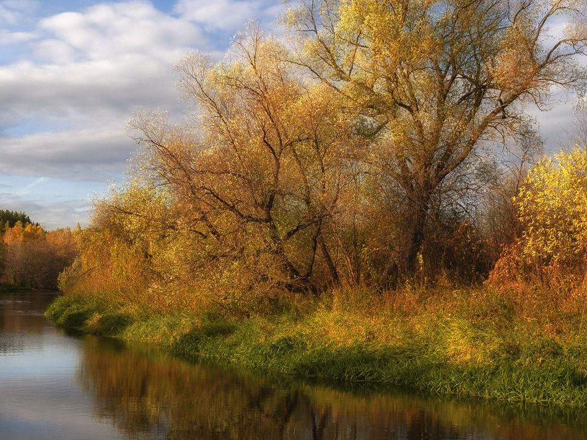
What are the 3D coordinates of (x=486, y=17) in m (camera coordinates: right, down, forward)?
(6.32, -6.72, 25.52)

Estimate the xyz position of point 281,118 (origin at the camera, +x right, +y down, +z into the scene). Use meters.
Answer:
(-0.41, -3.14, 22.86)

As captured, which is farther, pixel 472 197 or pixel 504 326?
pixel 472 197

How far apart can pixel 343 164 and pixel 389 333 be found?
6260 mm

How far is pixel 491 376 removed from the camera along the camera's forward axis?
629 inches

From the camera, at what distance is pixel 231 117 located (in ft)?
78.0

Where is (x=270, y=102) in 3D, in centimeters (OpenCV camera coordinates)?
(-74, -366, 2295)

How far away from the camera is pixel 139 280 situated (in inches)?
1176

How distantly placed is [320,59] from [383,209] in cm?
576

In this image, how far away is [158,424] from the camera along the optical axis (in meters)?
12.4

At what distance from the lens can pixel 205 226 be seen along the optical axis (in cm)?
2290

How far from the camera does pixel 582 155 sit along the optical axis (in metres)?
18.7

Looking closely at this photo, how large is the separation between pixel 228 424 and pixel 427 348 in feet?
22.1

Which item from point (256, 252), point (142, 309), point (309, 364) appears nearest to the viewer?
point (309, 364)

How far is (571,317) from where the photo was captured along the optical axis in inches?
676

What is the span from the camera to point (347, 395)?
52.3ft

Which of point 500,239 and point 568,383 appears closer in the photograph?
point 568,383

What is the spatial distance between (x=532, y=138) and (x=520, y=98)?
148cm

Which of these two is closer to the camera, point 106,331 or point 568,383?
point 568,383

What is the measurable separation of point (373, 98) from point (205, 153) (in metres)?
6.16

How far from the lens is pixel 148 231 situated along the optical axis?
2423 centimetres

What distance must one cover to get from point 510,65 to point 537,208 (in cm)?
574

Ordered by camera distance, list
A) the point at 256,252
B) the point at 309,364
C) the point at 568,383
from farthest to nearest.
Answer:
the point at 256,252 > the point at 309,364 > the point at 568,383
